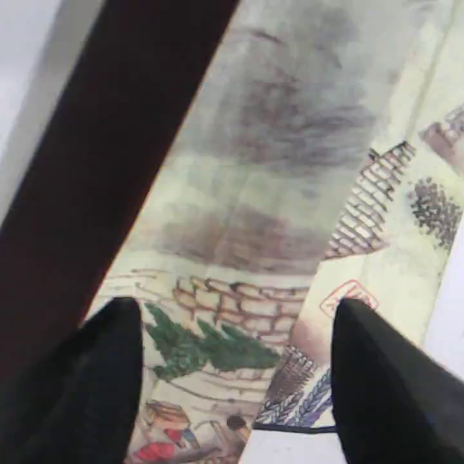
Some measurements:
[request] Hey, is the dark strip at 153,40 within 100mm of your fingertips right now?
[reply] Yes
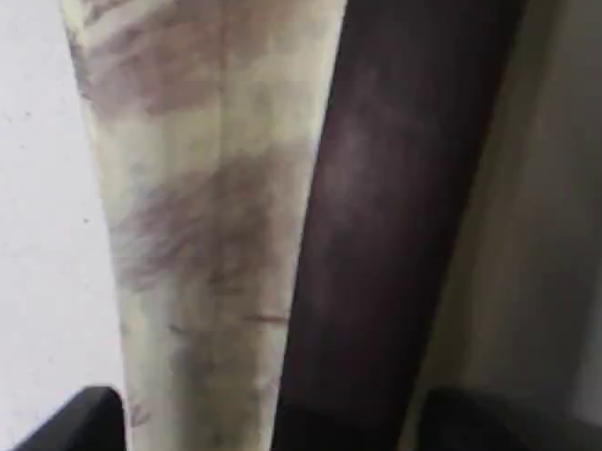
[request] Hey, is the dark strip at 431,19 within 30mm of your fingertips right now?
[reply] No
